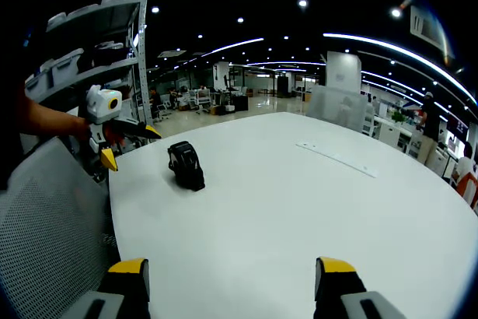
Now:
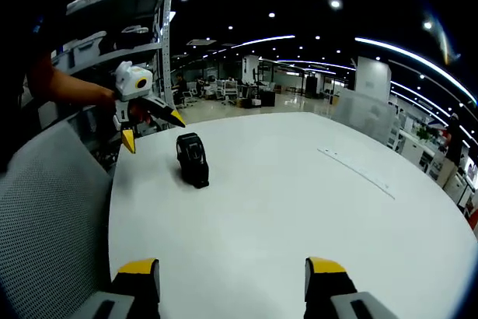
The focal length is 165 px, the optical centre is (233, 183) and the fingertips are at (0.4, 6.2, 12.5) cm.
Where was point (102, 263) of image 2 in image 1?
[104, 269]
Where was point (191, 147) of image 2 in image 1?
[186, 154]
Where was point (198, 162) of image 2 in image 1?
[193, 167]
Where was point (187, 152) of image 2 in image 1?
[183, 159]
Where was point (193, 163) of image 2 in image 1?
[188, 168]
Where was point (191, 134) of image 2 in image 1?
[183, 143]
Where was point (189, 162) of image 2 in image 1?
[184, 168]
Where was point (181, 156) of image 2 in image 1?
[176, 164]
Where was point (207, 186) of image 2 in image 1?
[203, 189]
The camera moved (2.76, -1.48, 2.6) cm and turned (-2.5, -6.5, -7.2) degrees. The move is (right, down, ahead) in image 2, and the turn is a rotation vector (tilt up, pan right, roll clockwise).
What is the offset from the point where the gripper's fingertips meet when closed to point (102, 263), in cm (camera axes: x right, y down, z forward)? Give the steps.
In image 1: (104, 269)
Lens distortion: too large to triangulate
Depth ≈ 18.9 cm
Right of the camera ≈ -22.4 cm
Down from the camera ≈ 13.7 cm
Offset = (right, down, depth) − fingertips = (-22.4, 13.7, 18.9) − (0.4, 6.2, 12.5) = (-22.8, 7.5, 6.4) cm
Between the fingers? no
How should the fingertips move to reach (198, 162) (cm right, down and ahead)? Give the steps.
In image 1: (193, 167)
Lens distortion: small
Without the rotation = (193, 167) rotated by (2.5, 6.5, 7.2) degrees = (215, 156)
Parallax in x = 215 − 198 = 17 px
Pixels from centre = 215 − 233 = -18 px
Depth = (focal length × move right − pixels from centre × move ahead) / parallax = (165 × 2.76 − (-18) × 2.6) / 17 = (455.4 − (-46.8)) / 17 = 502.2 / 17 = 29.5 cm
Right of the camera = (x − centre x) × depth / focal length = (198 − 233) × 29.5 / 165 = -6.3 cm
Down from the camera = (y − centre y) × depth / focal length = (162 − 183) × 29.5 / 165 = -3.8 cm
Offset = (right, down, depth) − fingertips = (-6.3, -3.8, 29.5) − (0.4, 6.2, 12.5) = (-6.7, -10.0, 17.0) cm
Between the fingers? no
